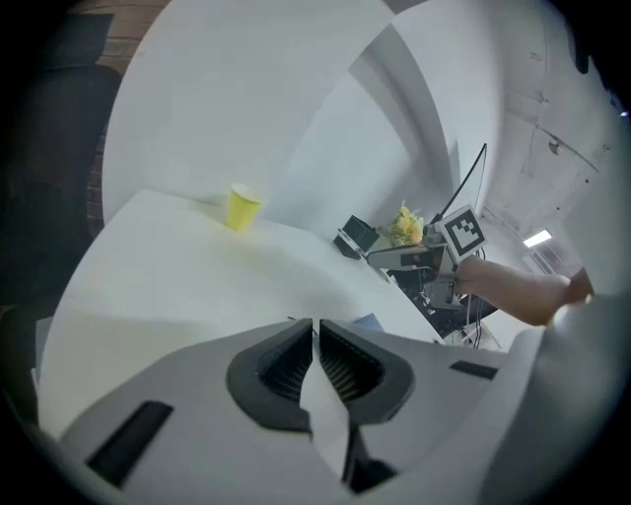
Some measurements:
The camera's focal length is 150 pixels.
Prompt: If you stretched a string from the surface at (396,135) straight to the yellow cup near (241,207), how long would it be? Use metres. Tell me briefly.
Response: The 3D distance between the surface at (396,135) and the yellow cup near (241,207) comes to 0.773 m.

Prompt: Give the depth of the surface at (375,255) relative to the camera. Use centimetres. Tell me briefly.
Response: The surface at (375,255) appears at a camera distance of 24.3 cm.

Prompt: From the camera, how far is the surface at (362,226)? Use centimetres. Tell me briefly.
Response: From the lens, the surface at (362,226) is about 46.0 cm away.

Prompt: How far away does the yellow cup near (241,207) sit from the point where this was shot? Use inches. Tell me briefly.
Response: The yellow cup near (241,207) lies at roughly 9.7 in from the camera.

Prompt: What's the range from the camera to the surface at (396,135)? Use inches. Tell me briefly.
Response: The camera is separated from the surface at (396,135) by 21.9 in.

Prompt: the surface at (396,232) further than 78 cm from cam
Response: no

